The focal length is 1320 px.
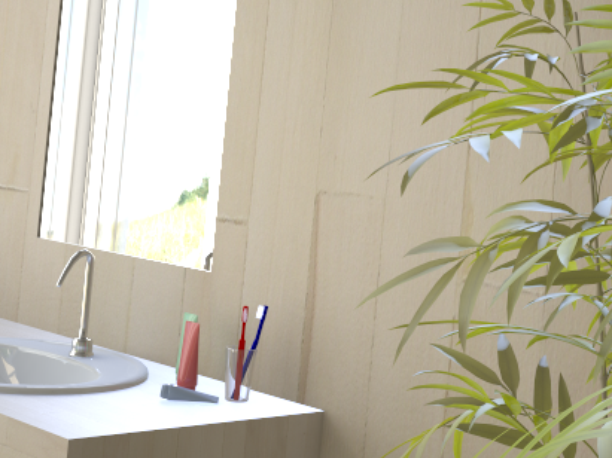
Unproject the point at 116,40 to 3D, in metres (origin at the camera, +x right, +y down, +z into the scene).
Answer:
(-0.42, -0.42, 2.96)

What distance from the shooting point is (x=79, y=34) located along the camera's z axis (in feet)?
10.1

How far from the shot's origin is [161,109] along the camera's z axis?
2831 millimetres

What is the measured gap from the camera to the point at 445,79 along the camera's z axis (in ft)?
7.32

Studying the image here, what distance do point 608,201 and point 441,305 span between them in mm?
907

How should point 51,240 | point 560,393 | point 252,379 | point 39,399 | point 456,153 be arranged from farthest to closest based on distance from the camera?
1. point 51,240
2. point 252,379
3. point 39,399
4. point 456,153
5. point 560,393

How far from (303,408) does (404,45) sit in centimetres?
69

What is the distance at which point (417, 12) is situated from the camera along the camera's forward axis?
89.9 inches

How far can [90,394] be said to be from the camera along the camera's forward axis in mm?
2424

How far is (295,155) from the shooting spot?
2508mm

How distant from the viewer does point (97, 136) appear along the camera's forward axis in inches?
118

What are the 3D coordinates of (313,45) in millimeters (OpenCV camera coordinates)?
(14, -347, 2480)

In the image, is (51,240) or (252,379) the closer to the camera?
(252,379)

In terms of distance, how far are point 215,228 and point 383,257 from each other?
0.47 m

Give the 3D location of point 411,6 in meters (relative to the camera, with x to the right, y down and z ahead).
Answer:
(0.19, -0.39, 2.29)

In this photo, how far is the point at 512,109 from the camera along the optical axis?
150 cm

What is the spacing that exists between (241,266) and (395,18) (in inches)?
23.8

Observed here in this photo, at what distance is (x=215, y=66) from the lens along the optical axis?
2702 mm

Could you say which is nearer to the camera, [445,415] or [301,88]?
[445,415]

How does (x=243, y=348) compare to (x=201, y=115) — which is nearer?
(x=243, y=348)

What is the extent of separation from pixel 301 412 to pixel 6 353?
745mm

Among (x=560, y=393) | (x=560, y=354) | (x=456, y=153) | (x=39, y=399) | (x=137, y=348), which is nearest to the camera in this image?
(x=560, y=393)

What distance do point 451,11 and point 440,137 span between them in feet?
0.72
